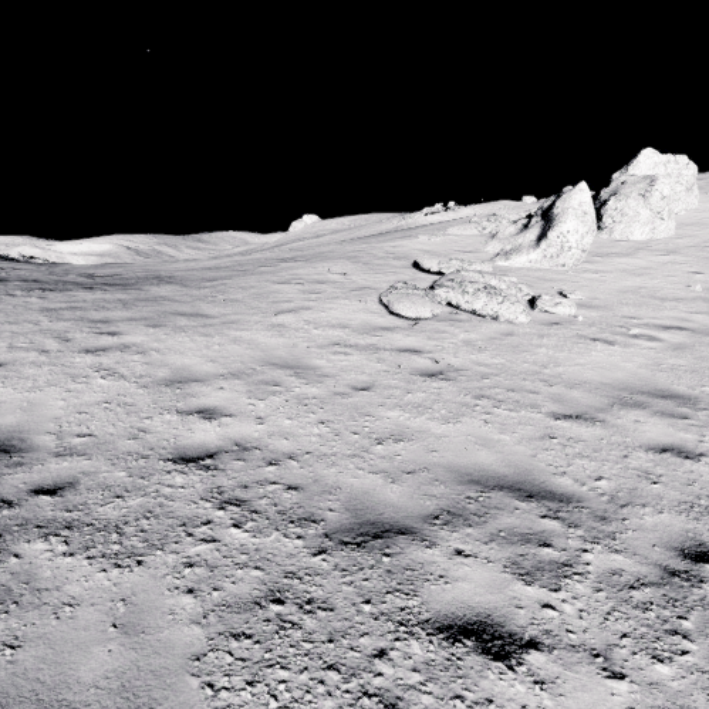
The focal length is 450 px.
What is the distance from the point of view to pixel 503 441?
18.7 ft

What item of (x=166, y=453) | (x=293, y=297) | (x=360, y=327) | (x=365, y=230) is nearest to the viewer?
(x=166, y=453)

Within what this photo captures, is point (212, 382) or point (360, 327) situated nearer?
point (212, 382)

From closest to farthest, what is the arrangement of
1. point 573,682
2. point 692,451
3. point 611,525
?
point 573,682, point 611,525, point 692,451

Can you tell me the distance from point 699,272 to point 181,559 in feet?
52.9

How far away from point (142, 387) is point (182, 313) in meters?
4.38

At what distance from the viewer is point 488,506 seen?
4427 millimetres

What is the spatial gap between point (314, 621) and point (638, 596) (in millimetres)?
2473

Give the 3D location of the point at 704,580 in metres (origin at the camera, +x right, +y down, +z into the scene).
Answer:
(2.78, 1.81, 3.78)

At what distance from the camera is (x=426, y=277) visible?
13360 millimetres

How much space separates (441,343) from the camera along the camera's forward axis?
897cm

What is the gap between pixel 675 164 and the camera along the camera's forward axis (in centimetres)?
1817

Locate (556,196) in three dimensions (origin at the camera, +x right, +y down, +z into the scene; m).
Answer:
(6.59, -5.19, 15.47)

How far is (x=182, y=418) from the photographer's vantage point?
5.74 m

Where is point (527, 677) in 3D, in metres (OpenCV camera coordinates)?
(1.05, 1.98, 2.82)

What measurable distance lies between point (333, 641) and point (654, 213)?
716 inches

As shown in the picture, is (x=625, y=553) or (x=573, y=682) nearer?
(x=573, y=682)

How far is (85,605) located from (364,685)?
194cm

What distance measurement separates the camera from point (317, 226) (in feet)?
233

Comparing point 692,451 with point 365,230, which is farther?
point 365,230

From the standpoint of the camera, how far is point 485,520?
4209 mm

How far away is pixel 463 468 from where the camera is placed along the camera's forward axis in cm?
509

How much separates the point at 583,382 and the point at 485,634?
561 cm
